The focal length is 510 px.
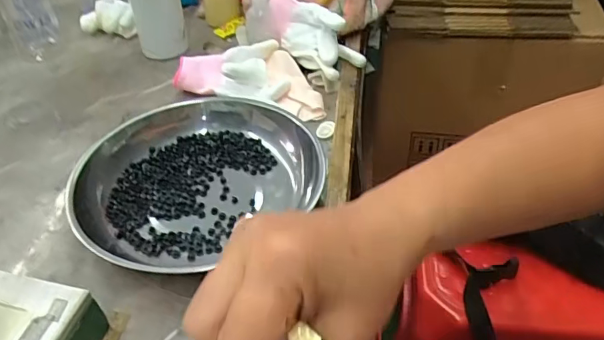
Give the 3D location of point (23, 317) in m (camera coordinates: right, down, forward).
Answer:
(-0.186, 0.099, 0.339)

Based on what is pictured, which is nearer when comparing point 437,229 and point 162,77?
point 437,229

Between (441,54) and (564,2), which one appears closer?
(564,2)

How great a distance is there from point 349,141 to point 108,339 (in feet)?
0.91

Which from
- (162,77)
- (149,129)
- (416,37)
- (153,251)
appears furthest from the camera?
(416,37)

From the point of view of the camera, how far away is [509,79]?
0.75 meters

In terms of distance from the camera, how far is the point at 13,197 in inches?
19.51

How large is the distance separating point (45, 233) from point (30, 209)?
0.138 ft

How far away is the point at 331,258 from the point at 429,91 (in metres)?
0.65

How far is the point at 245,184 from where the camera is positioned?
0.50 metres

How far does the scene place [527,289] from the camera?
0.60 m

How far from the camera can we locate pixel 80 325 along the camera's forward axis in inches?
13.71

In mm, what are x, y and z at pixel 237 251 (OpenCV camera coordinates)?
(-27, 34, 213)

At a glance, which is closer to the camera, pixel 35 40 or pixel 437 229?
pixel 437 229

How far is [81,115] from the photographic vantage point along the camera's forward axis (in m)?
0.60

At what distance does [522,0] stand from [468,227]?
50.3 centimetres

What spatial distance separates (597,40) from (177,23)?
567 millimetres

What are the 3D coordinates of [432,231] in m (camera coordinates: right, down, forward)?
(0.062, 0.029, 0.241)

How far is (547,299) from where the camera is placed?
59.7 centimetres

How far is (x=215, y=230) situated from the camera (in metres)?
0.45

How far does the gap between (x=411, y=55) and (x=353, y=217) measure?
568mm

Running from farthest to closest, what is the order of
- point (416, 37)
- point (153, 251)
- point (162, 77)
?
point (416, 37) → point (162, 77) → point (153, 251)

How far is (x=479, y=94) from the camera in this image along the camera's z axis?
0.79m
